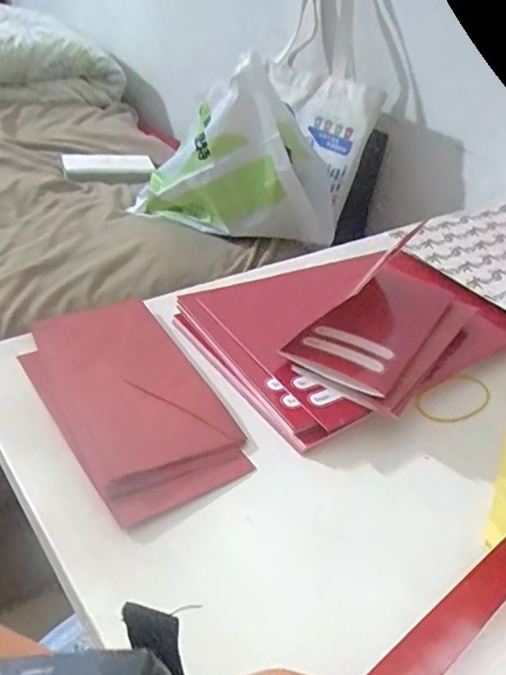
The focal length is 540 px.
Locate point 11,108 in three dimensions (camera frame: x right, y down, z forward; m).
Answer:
(-0.533, -0.506, 1.198)

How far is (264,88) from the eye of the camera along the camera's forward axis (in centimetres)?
72.2

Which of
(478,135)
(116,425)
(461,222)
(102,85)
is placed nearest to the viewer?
(116,425)

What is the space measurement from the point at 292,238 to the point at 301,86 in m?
0.260

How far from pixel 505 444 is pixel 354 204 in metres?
0.618

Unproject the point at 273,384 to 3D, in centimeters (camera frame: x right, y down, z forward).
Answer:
(1.5, 3.4, 39.5)

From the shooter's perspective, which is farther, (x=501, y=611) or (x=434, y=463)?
(x=434, y=463)

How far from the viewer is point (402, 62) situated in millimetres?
873

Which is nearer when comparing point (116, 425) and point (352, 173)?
point (116, 425)

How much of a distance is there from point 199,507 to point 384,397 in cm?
14.6

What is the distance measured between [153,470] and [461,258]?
1.340 feet

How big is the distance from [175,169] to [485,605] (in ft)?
2.401

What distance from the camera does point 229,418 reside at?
0.376m

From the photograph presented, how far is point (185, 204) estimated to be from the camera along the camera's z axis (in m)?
0.856

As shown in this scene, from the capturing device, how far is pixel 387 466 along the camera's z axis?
0.367 metres

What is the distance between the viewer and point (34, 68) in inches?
48.61

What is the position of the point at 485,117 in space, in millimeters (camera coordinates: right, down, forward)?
(356, -337, 829)

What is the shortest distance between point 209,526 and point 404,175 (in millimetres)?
756

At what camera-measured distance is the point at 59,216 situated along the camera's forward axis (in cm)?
87.4

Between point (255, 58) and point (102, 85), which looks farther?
point (102, 85)

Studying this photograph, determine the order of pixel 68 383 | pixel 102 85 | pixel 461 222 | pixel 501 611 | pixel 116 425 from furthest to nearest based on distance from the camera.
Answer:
pixel 102 85 > pixel 461 222 > pixel 68 383 > pixel 116 425 > pixel 501 611

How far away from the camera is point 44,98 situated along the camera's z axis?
1274 millimetres

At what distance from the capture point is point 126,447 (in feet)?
1.121
